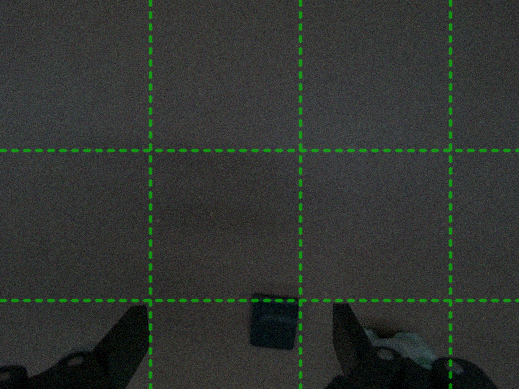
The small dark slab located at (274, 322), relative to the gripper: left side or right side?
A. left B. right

B. right

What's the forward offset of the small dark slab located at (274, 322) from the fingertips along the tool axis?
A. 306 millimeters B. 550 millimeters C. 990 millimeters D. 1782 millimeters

A. 306 millimeters

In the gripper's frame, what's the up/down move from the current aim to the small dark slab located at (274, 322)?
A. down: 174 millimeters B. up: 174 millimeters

A. down: 174 millimeters

